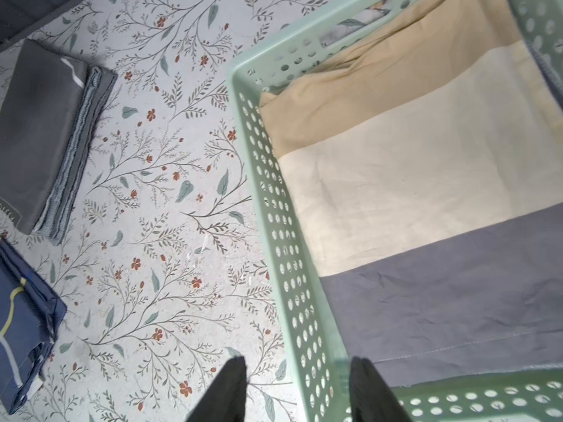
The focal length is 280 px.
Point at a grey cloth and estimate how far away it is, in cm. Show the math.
Pixel: (31, 133)
Edge pixels: (5, 211), (59, 55)
Apparent size = √((59 - 5)² + (211 - 55)²) = 165 px
Physical size ≈ 26.4 cm
Depth = focal length × physical size / apparent size = 280 × 26.4 / 165 = 44.8 cm
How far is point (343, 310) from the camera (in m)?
0.25
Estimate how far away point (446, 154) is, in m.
0.22
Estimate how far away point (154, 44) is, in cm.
42.0
